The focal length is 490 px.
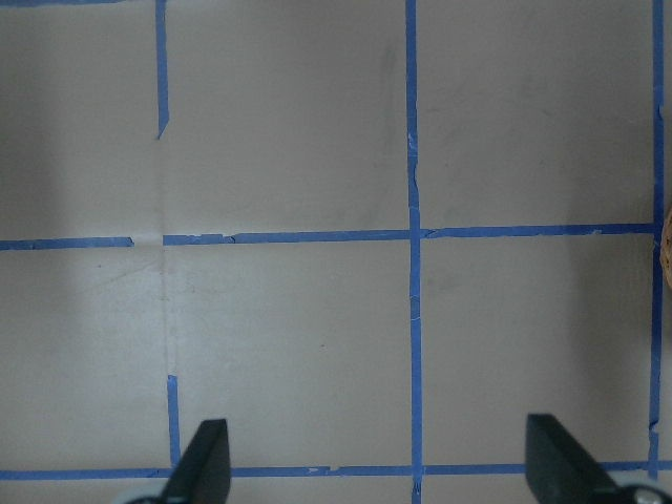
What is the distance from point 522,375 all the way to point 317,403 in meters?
0.206

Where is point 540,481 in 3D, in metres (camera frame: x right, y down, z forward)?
(0.056, 0.064, 0.135)

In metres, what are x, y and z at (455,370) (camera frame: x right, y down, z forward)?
(0.116, 0.118, 0.487)

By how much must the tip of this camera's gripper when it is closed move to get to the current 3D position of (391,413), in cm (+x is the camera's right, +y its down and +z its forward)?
(4.1, 10.4, 33.1)

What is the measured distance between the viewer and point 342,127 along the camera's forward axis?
475 mm

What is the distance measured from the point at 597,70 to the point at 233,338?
1.445 ft

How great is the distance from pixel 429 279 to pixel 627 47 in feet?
0.957

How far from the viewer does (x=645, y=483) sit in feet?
1.606

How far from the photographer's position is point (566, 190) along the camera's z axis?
18.68 inches

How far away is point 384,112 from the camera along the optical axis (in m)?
0.474

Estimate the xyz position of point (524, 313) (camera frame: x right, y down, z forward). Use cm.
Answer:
(18.4, 6.1, 48.2)

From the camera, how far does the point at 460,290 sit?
48.2cm

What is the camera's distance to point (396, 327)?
48.5 centimetres

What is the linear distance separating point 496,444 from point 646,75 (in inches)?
15.35

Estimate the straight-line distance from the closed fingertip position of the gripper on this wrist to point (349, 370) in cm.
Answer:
33.4

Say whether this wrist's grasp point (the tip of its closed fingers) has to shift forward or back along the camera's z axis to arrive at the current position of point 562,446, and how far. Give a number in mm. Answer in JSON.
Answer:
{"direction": "back", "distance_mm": 37}

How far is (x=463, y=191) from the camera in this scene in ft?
1.564

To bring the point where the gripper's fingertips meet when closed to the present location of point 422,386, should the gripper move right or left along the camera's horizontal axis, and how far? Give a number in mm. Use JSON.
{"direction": "right", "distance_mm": 73}

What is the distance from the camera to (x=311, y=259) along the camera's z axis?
48.3 cm

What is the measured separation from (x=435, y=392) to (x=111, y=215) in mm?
367

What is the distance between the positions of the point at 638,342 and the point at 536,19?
13.04 inches

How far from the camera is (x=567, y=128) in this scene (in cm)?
47.1
